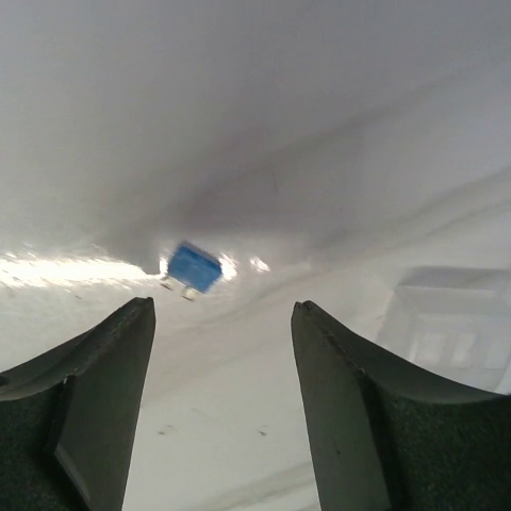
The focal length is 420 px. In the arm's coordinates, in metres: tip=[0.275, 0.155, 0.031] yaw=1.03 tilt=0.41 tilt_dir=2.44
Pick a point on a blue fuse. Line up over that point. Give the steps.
Blue fuse: pixel (196, 268)
Where the gripper would land: (213, 282)
Error right in the picture ≈ -0.006 m
Error up in the picture ≈ 0.007 m
Picture right, in the arm's axes = (cos(yaw), sin(yaw)) = (cos(1.03), sin(1.03)) = (0.515, 0.857)
Picture up, in the arm's axes = (-sin(yaw), cos(yaw)) = (-0.857, 0.515)
Move = error right * picture right + error up * picture up = -0.006 * (0.515, 0.857) + 0.007 * (-0.857, 0.515) = (-0.009, -0.002) m
Goal = tip + move = (0.275, 0.155) + (-0.009, -0.002) = (0.266, 0.153) m
Distance to move = sqrt((-0.009)^2 + (-0.002)^2) = 0.009 m
Lined up before the move (within 0.02 m)? 0.009 < 0.02, so yes
